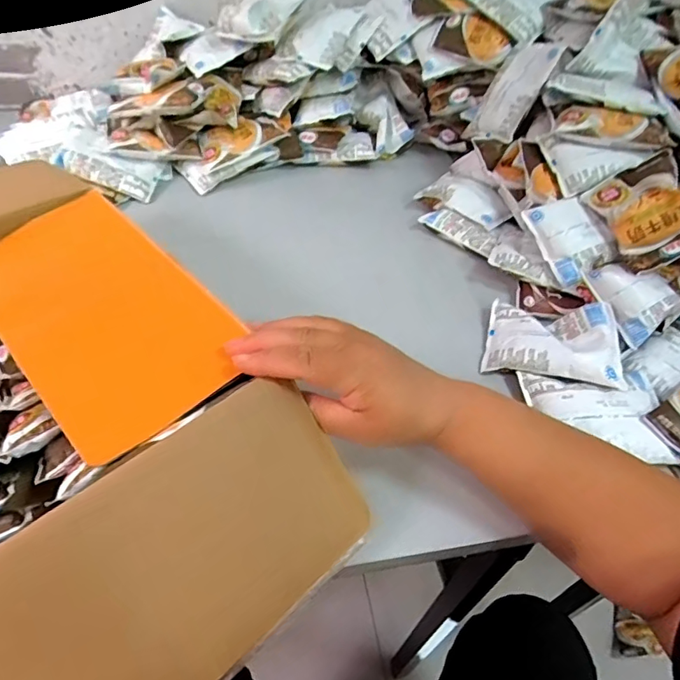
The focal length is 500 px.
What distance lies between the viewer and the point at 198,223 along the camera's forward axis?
0.667 m

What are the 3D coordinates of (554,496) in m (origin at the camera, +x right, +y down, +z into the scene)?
(0.150, 0.110, 0.347)

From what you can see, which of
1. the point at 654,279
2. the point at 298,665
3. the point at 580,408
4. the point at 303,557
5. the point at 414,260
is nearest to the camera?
the point at 303,557

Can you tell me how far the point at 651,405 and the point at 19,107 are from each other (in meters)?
0.978

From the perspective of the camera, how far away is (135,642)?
27.5 cm

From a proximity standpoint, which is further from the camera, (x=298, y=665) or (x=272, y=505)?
(x=298, y=665)

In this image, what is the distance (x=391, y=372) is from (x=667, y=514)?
0.203m

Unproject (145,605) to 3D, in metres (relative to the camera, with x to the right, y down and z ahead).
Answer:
(-0.111, 0.151, 0.284)

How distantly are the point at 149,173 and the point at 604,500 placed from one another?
2.119 ft

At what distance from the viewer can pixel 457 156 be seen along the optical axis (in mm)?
766

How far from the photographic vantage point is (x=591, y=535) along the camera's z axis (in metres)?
0.337

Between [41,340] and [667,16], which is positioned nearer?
[41,340]

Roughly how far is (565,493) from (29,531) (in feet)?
1.092

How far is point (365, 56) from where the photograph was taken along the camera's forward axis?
0.750 m

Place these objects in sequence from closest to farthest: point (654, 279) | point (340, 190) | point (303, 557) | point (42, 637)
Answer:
point (42, 637) < point (303, 557) < point (654, 279) < point (340, 190)

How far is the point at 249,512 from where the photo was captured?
326 mm

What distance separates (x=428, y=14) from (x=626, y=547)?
2.292ft

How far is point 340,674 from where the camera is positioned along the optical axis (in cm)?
96.9

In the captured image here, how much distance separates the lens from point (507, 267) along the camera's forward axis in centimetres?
55.1

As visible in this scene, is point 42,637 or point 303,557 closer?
point 42,637

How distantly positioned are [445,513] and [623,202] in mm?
372

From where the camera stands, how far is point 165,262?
0.401 meters

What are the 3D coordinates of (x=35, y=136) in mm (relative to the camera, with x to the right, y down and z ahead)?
(-410, -274, 671)
